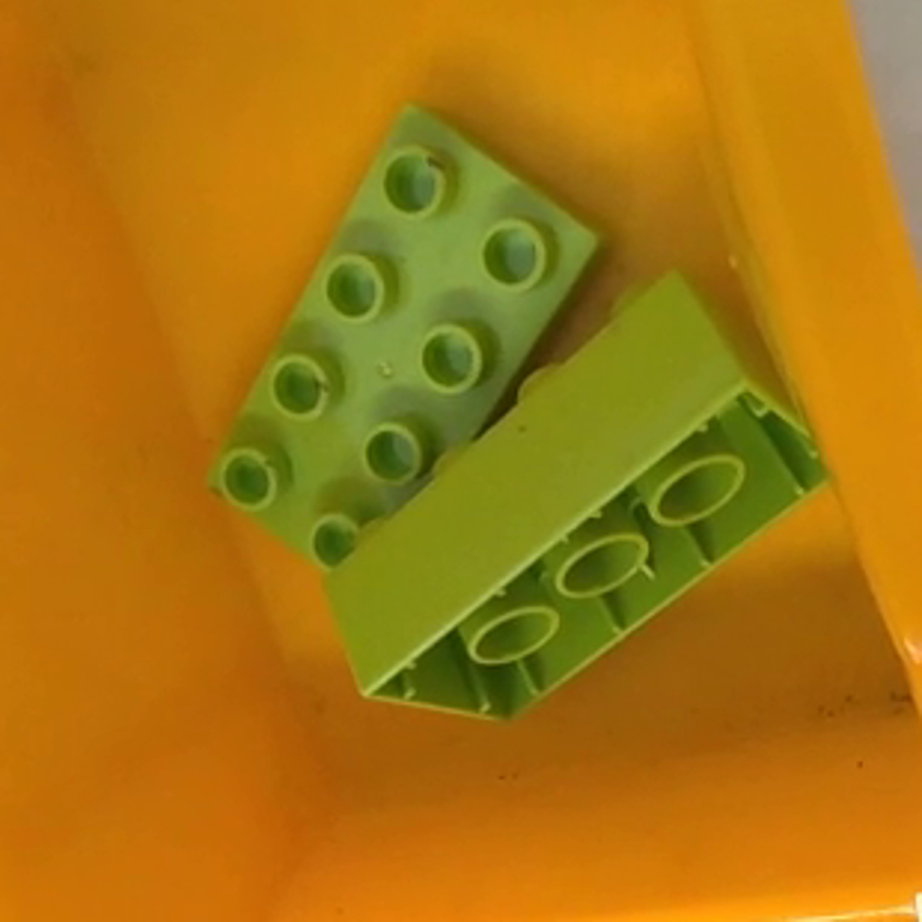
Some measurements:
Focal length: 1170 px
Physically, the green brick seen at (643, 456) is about 63 mm in length.
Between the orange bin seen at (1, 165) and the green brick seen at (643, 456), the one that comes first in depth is the green brick.
